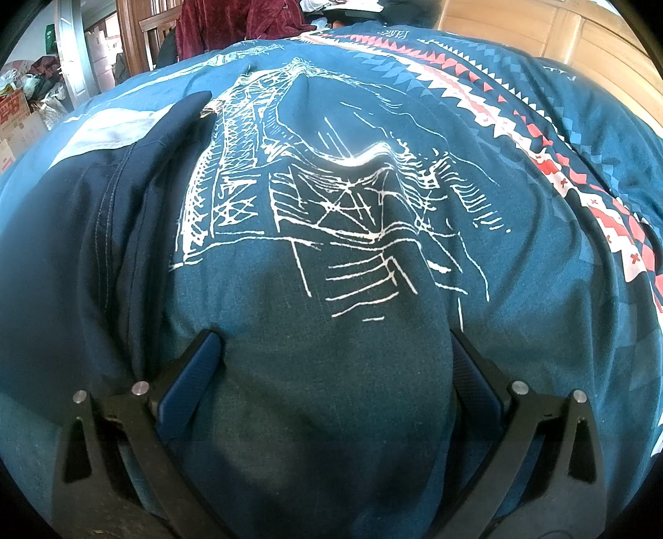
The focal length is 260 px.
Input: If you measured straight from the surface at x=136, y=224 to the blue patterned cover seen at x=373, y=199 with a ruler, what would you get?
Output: That's roughly 13.0 cm.
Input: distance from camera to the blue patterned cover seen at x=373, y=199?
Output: Somewhere near 12.3 cm.
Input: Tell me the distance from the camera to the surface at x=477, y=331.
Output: 9.8 cm.
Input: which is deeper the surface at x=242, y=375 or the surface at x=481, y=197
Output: the surface at x=481, y=197
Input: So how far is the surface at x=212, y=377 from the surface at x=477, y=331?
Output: I get 11.3 cm.
